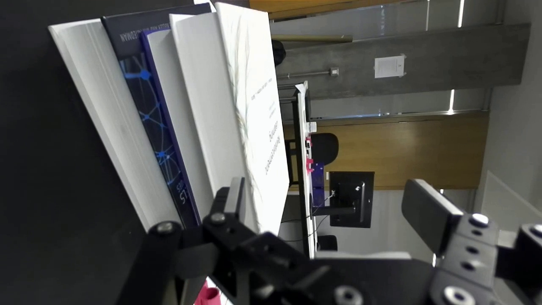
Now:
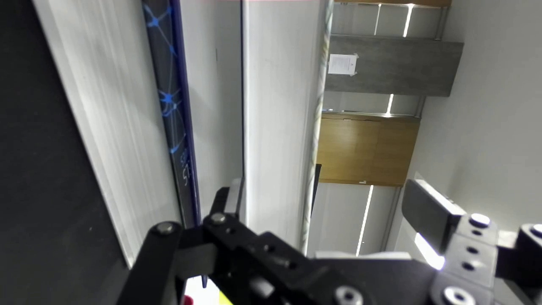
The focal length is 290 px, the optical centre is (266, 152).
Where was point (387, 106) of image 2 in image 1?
[449, 102]
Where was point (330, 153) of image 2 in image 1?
[387, 158]
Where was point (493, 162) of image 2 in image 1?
out of view
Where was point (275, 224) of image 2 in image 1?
hidden
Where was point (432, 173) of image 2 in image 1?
[508, 172]
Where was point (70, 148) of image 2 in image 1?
[114, 186]
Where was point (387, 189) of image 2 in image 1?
[459, 192]
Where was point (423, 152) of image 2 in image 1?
[497, 148]
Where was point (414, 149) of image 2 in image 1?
[486, 146]
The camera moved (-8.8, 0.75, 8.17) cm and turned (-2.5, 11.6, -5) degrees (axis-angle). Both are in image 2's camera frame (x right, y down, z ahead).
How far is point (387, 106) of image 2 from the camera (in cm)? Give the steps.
In image 1: (449, 102)
Lens distortion: small
Without the rotation = (449, 102) rotated by (2.5, -11.6, 5) degrees = (380, 107)
Parallax in x = 380 - 387 = -7 px, too small to triangulate
Depth ≈ 401.3 cm
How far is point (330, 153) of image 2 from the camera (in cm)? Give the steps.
In image 1: (387, 158)
Lens distortion: small
Without the rotation = (387, 158) rotated by (2.5, -11.6, 5) degrees = (322, 153)
Parallax in x = 322 - 330 = -8 px, too small to triangulate
Depth ≈ 410.1 cm
